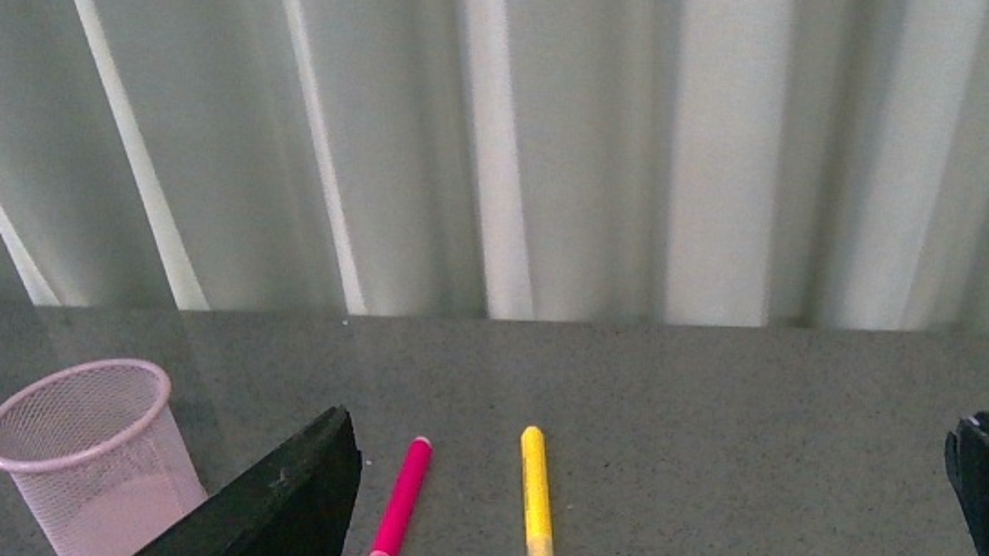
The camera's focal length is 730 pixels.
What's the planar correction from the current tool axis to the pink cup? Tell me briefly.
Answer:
Correction is 270mm to the left and 209mm down.
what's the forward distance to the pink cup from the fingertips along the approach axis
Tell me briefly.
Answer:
Close to 196mm.
